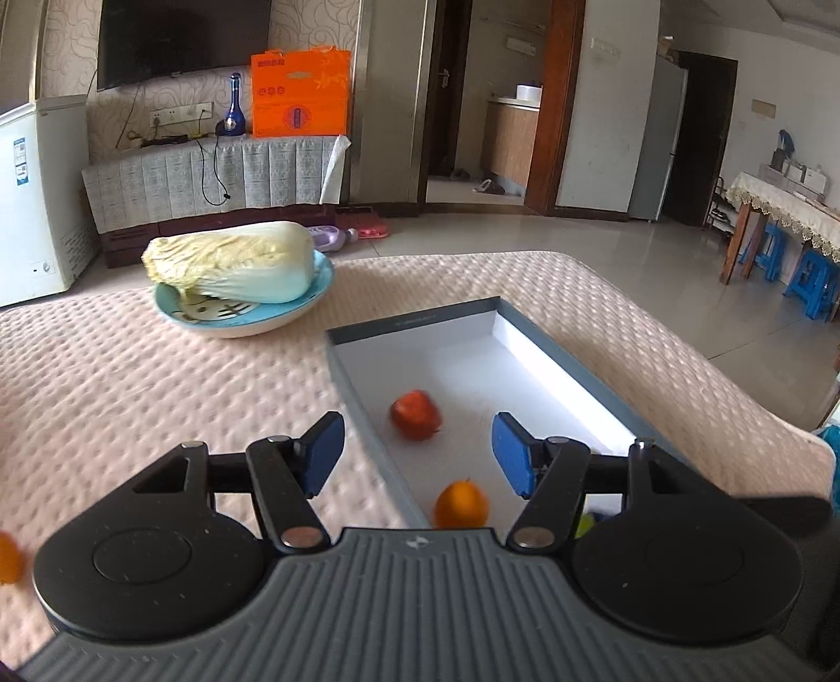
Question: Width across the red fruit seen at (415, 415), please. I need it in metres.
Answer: Around 0.032 metres across.

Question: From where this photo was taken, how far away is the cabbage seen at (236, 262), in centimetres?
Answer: The depth is 35.1 centimetres.

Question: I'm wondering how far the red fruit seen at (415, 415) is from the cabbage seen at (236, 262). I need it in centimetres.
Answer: My estimate is 23.6 centimetres.

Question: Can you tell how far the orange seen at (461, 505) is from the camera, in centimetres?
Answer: Depth: 19.5 centimetres.

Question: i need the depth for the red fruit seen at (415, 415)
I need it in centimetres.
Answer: 25.2 centimetres.

